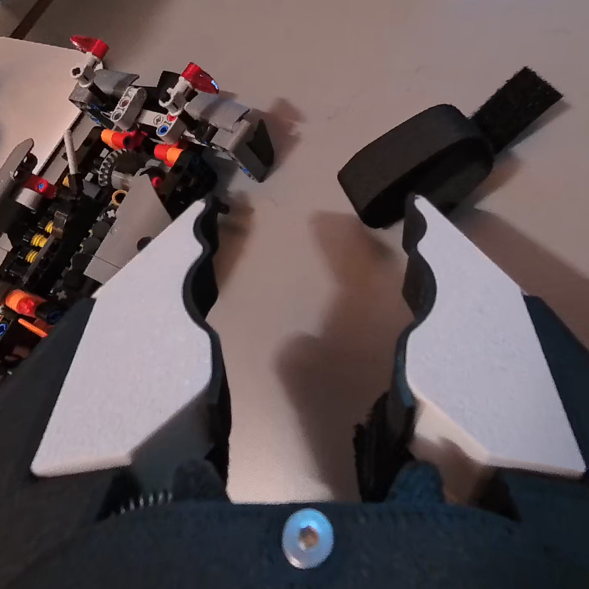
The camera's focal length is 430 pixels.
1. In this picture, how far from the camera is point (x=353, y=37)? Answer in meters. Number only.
0.217
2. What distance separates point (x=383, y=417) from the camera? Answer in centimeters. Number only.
15.9
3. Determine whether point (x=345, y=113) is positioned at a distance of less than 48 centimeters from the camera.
Yes.
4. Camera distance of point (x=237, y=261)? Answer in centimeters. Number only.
20.2
